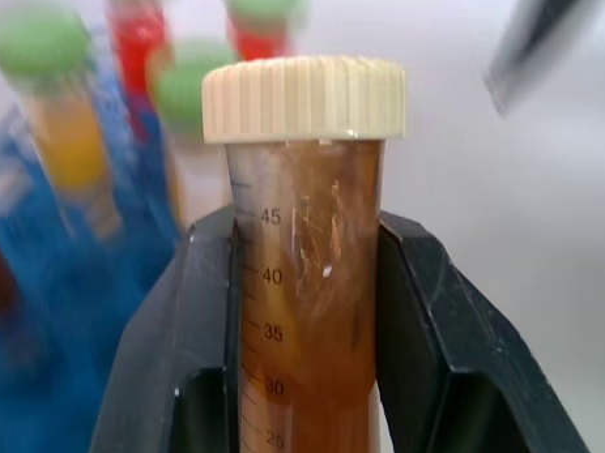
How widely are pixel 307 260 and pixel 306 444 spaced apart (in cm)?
3.2

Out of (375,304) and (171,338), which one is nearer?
(171,338)

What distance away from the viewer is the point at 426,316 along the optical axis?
6.8 cm

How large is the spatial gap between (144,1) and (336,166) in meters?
0.206

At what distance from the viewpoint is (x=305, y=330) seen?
0.267 feet

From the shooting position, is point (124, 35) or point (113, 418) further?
point (124, 35)

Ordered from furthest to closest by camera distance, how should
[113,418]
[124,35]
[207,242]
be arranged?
[124,35]
[207,242]
[113,418]

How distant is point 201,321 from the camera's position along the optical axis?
6.4 cm

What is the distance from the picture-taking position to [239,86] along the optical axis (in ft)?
0.247

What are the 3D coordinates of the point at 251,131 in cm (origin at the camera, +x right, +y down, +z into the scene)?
(-0.8, -1.4, 7.5)

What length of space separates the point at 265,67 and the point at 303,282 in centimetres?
3.3

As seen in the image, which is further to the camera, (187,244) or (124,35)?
(124,35)

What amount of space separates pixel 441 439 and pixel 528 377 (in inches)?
0.52

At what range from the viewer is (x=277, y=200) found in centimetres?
7.7

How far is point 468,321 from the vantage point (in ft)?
0.222

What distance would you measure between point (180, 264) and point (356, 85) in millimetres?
37

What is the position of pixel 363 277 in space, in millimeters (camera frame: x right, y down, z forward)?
(9, 8, 82)

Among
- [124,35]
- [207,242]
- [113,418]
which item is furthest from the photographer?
[124,35]

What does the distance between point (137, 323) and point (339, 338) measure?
1.25 inches

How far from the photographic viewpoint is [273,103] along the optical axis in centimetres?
7.3

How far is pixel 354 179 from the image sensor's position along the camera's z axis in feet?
0.255

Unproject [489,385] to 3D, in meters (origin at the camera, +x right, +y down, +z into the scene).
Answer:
(0.022, 0.019, 0.063)

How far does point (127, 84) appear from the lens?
0.897ft
